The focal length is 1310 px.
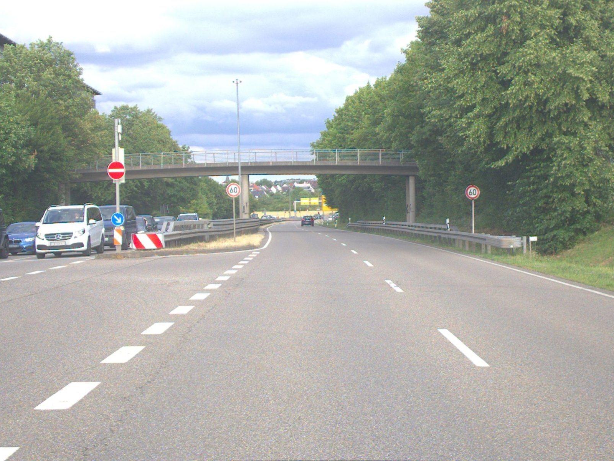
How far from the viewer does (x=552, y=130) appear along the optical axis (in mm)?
46772

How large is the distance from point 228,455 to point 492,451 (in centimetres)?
167

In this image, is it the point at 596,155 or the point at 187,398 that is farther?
the point at 596,155

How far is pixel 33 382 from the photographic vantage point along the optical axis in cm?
1174

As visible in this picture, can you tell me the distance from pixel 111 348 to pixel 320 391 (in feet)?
14.2

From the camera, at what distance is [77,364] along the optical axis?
513 inches

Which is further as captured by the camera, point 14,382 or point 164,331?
point 164,331

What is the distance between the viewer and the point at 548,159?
158 ft

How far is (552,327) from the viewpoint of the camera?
56.6ft

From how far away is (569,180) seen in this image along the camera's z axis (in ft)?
153

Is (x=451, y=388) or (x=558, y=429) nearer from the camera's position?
(x=558, y=429)

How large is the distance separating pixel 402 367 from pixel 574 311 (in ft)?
25.6

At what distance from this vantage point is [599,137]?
150 feet

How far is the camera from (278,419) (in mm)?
9567

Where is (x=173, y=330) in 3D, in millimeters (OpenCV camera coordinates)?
(-1674, 1253, 16533)

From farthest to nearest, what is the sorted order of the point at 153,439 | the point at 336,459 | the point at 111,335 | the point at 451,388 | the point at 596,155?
the point at 596,155 > the point at 111,335 > the point at 451,388 > the point at 153,439 > the point at 336,459

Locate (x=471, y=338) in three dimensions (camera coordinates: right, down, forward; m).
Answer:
(1.99, 1.29, 15.84)

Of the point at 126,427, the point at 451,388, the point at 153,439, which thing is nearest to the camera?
the point at 153,439

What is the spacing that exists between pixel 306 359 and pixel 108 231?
36.7 metres

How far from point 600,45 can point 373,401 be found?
131 ft

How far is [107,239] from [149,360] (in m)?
36.5

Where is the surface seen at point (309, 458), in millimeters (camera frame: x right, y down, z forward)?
(14, 1386, 8049)

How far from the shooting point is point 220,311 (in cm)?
1984
